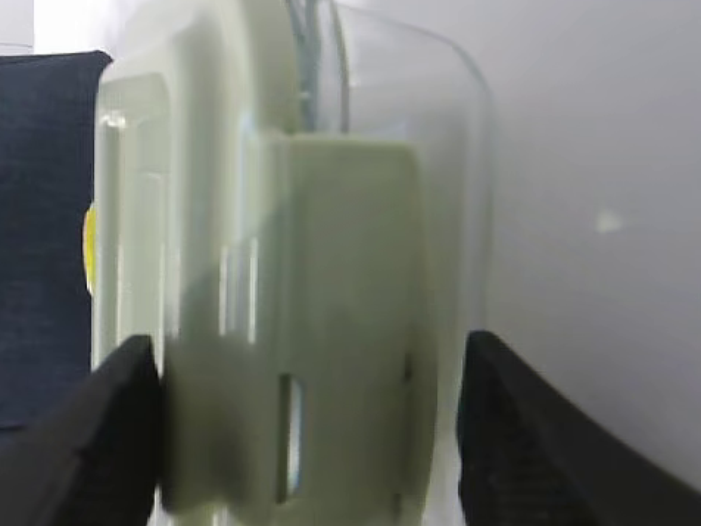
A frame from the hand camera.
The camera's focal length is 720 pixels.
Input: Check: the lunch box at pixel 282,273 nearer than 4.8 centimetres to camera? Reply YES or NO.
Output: NO
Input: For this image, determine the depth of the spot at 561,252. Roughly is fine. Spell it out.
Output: thirteen centimetres
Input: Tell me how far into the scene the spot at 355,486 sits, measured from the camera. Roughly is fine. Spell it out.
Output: ten centimetres
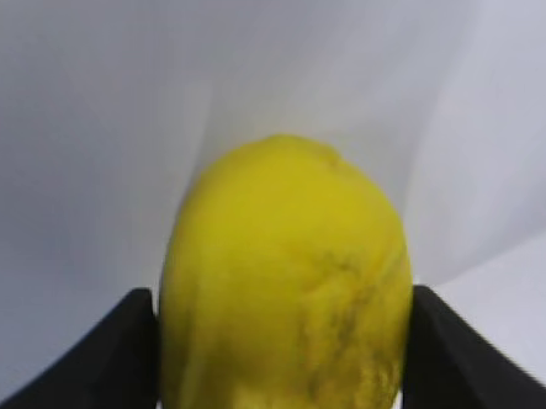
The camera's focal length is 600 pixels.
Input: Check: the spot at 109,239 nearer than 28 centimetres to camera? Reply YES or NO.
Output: YES
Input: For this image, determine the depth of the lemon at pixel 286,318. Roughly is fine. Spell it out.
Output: ten centimetres
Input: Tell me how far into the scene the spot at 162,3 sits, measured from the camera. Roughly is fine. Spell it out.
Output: eleven centimetres
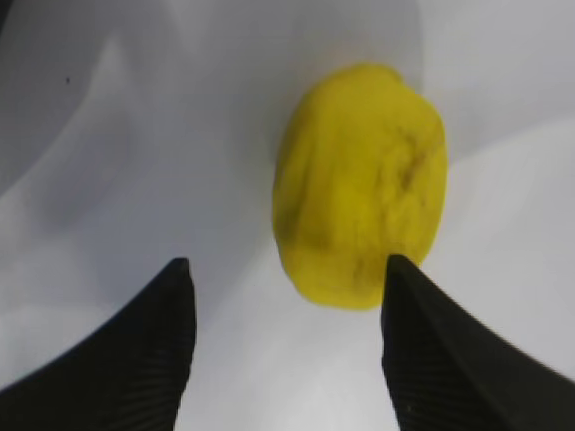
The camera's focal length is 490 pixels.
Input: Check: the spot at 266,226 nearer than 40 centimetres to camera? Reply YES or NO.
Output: YES
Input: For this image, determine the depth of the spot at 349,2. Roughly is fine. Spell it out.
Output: fourteen centimetres
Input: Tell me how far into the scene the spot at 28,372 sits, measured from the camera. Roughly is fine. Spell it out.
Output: twenty centimetres
